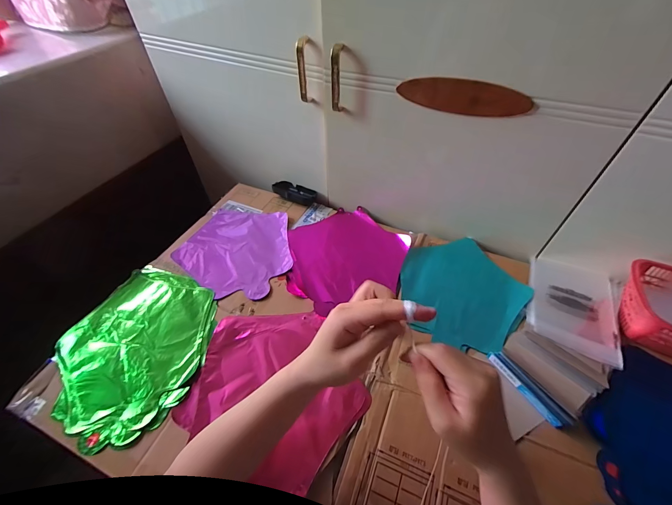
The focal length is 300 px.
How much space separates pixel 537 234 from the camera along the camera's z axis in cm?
62.3

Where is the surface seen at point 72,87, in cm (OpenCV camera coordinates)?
(-62.5, -39.1, 71.8)

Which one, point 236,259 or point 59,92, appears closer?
point 236,259

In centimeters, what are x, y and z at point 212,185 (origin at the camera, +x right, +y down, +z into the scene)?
(-41.2, -22.3, 101.2)

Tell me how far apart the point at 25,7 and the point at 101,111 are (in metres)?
0.486

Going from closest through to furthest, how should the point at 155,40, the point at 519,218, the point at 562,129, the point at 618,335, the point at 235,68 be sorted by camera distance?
the point at 618,335 → the point at 562,129 → the point at 519,218 → the point at 155,40 → the point at 235,68

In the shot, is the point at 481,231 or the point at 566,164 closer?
the point at 566,164

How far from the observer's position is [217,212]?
734mm

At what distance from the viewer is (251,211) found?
0.729 m

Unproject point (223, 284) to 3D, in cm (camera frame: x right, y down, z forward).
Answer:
(-21.4, 6.0, 57.7)

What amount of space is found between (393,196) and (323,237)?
19.0 centimetres

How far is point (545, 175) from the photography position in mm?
593

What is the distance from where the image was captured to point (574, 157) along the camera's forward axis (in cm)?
56.3

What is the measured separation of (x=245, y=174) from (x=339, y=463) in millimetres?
894

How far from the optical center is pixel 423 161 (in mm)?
668

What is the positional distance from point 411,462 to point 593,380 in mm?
301

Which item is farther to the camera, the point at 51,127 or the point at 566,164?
the point at 51,127

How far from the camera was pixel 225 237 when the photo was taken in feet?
2.244

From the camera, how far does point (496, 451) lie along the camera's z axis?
24.0 cm

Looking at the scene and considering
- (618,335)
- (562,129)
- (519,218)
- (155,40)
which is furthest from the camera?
(155,40)

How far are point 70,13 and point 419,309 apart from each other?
1.196 metres

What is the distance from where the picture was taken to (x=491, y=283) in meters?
0.570

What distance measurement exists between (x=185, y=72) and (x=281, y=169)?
1.229ft
